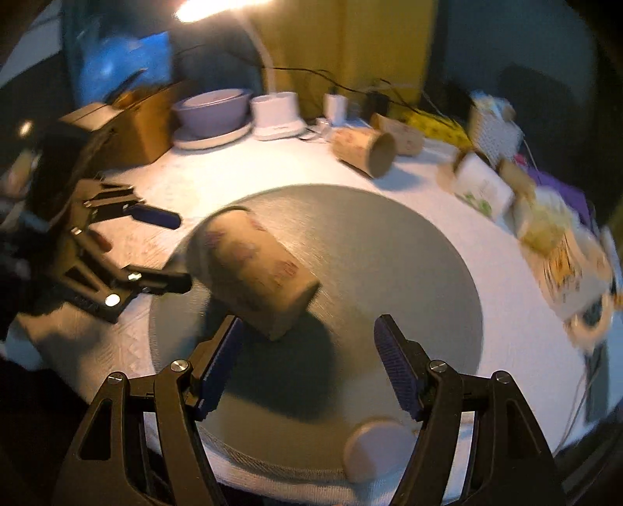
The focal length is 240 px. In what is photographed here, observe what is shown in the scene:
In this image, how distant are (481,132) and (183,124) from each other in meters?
0.589

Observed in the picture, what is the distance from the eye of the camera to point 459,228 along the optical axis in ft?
0.852

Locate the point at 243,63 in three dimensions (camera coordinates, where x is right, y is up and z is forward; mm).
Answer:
(-135, 398, 366)

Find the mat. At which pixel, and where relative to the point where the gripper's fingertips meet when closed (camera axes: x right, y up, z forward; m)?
(389, 253), offset (0.080, 0.038, 0.101)

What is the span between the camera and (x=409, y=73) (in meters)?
0.339

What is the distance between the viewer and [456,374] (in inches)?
2.59

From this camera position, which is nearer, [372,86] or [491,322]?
[491,322]

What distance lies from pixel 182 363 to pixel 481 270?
27.9cm

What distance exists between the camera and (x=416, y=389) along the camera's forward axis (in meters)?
0.066

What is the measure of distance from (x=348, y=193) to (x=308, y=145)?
16.6 centimetres

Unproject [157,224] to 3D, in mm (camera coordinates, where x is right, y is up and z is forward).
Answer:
(-153, 31, 207)

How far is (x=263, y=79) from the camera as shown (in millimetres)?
394

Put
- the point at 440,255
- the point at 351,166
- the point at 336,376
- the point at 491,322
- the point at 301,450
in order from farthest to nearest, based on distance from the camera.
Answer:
1. the point at 351,166
2. the point at 440,255
3. the point at 491,322
4. the point at 336,376
5. the point at 301,450

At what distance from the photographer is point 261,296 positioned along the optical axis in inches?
5.49

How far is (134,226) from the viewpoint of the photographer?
0.261 m

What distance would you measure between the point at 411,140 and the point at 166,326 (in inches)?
16.89

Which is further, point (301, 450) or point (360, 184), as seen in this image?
point (360, 184)

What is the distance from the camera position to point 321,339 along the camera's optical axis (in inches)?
6.89
